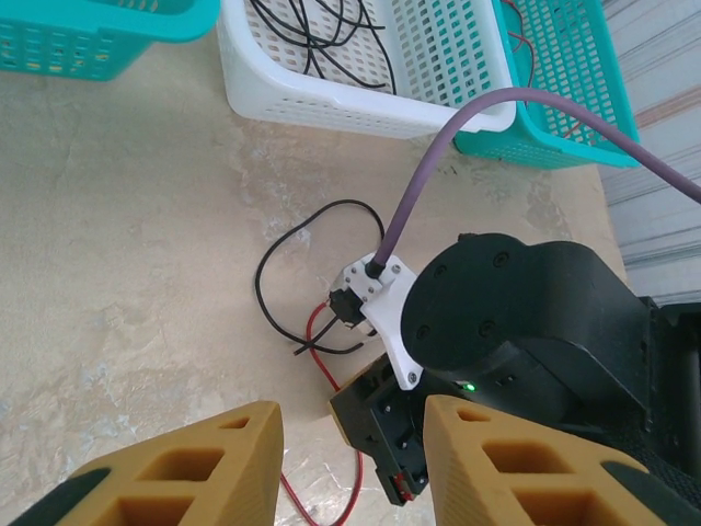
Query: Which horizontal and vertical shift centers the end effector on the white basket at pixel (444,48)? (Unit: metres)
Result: Right: 0.092 m and up: 0.076 m
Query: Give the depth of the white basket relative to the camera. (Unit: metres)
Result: 0.414 m
